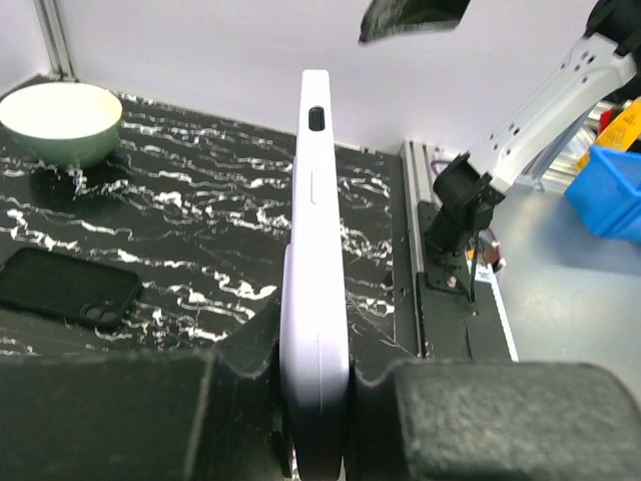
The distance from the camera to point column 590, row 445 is 3.0cm.
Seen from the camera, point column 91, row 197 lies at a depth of 55.5cm.
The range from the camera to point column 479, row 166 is 51.8cm.
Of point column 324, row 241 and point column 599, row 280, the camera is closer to point column 324, row 241.
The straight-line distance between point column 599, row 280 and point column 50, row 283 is 82.1cm.
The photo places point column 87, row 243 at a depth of 49.9cm.
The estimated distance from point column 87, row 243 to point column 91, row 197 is 9.0cm.
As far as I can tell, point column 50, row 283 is 44.6cm from the camera.
